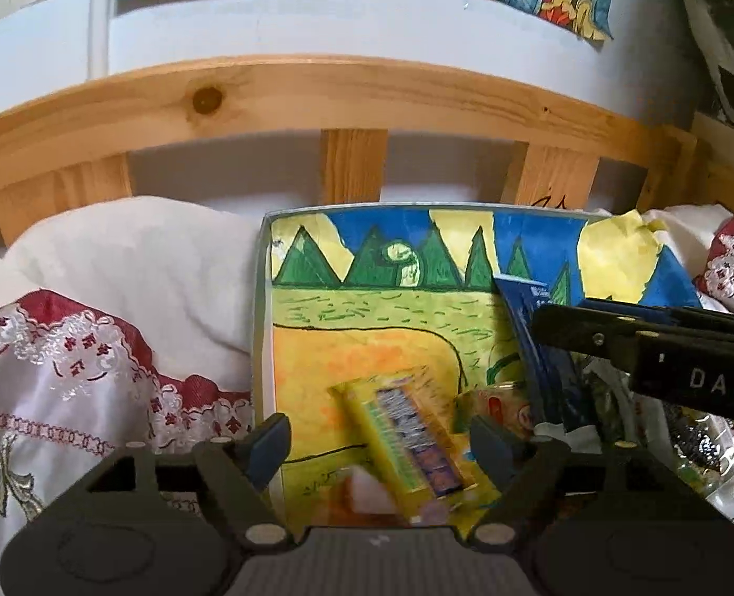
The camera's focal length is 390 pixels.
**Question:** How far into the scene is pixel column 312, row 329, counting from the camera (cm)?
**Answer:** 24.2 centimetres

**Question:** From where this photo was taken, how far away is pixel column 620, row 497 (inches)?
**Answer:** 2.3 inches

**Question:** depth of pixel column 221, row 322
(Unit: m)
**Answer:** 0.236 metres

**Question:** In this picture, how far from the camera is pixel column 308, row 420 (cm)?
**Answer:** 20.5 centimetres

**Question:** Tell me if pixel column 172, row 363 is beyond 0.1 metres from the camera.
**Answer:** yes

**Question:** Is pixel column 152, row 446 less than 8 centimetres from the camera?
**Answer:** no

